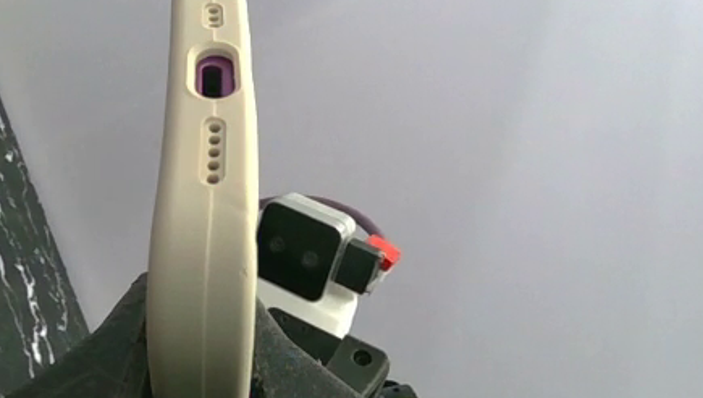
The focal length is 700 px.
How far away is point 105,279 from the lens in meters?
0.819

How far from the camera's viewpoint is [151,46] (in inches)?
33.32

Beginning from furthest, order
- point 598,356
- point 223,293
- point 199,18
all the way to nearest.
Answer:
point 598,356 > point 199,18 > point 223,293

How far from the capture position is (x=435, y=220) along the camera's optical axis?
815mm

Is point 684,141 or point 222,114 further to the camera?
point 684,141

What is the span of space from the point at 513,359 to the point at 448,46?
35.2 centimetres

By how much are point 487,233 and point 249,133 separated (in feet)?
2.398

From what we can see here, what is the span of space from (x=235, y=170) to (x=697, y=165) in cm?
79.6

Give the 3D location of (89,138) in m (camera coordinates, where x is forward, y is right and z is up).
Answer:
(0.835, -0.327, 0.077)

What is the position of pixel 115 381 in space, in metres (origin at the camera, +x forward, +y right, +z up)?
(0.085, -0.030, -0.023)

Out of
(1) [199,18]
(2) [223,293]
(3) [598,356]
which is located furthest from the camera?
(3) [598,356]

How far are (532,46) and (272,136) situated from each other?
302mm

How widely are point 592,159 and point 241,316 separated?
0.771 meters

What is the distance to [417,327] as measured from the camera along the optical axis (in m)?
0.807

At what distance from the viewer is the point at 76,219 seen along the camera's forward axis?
82.4 cm

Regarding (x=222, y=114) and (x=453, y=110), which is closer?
(x=222, y=114)

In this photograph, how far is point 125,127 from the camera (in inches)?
32.93

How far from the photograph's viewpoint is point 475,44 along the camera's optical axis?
2.707 feet

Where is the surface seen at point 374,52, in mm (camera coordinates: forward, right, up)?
(833, 22, 169)

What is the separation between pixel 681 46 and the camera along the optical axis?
807 mm

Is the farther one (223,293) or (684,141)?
(684,141)

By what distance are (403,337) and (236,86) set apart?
72.8 cm

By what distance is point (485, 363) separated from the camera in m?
0.800
